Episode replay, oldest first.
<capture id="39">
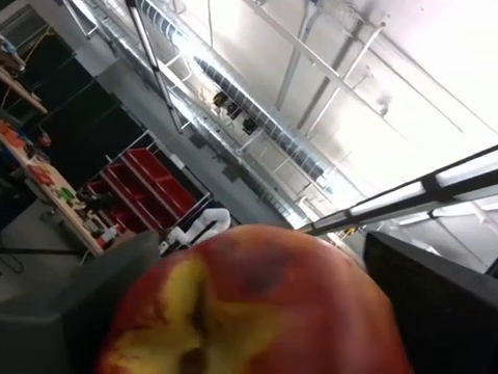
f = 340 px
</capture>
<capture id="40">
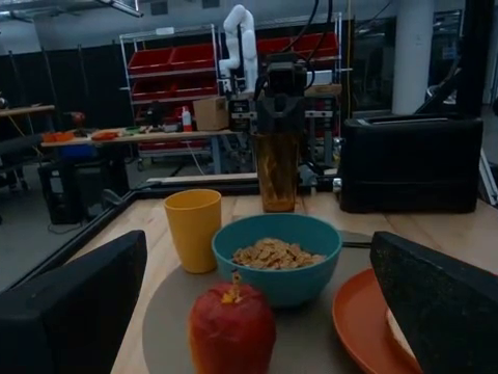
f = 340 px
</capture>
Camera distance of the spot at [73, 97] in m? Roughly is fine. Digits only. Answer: 4.7
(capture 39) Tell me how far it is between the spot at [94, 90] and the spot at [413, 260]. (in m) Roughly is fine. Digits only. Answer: 5.6
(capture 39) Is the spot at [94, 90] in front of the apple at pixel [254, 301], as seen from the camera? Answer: no
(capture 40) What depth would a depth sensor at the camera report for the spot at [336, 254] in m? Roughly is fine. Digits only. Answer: 0.4
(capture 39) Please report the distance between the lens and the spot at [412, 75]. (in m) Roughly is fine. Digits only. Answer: 2.7
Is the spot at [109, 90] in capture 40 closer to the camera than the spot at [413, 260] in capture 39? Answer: no
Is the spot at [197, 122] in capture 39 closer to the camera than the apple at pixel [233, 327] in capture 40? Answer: no
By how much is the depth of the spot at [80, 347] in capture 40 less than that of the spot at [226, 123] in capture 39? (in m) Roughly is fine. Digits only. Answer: 5.2
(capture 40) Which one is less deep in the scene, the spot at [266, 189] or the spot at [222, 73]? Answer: spot at [266, 189]
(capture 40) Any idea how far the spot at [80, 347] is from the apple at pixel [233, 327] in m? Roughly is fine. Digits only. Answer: 0.2
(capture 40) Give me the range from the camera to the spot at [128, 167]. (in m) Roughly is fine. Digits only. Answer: 4.9
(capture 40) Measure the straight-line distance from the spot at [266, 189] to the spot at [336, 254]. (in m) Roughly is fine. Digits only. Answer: 0.3
